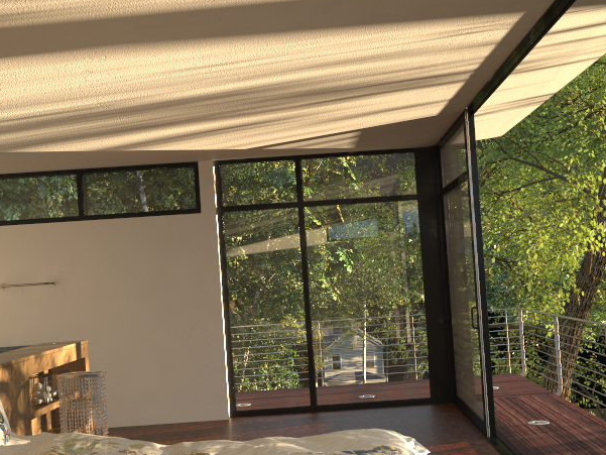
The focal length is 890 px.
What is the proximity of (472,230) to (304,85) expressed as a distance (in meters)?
2.56

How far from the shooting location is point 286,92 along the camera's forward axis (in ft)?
15.5

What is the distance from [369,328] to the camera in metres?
8.58

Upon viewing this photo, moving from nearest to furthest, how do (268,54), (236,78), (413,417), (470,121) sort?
(268,54)
(236,78)
(470,121)
(413,417)

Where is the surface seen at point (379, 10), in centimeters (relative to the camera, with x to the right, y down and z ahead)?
(31, -86, 355)

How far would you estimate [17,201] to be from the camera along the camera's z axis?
8.73m

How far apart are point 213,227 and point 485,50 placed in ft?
14.2

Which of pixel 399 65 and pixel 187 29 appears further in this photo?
pixel 399 65

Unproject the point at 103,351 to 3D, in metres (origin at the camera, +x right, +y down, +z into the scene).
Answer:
(-1.89, 1.18, 8.55)

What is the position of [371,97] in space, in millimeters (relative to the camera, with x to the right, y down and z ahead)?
(417, -784, 5388)

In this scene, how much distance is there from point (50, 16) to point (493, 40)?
2.47m

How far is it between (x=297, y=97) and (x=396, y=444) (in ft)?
6.70

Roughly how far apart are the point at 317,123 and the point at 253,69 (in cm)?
187

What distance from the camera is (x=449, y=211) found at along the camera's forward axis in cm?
800

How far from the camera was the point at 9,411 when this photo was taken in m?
4.69

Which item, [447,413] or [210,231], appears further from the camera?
[210,231]

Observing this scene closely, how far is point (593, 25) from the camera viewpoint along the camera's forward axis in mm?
4758

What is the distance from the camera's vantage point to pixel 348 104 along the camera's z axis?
215 inches

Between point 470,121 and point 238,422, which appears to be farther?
point 238,422

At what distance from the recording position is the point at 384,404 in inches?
336

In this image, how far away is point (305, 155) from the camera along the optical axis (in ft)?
28.5

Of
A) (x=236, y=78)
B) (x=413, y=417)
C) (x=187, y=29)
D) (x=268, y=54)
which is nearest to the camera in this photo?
(x=187, y=29)

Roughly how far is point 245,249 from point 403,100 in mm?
3325
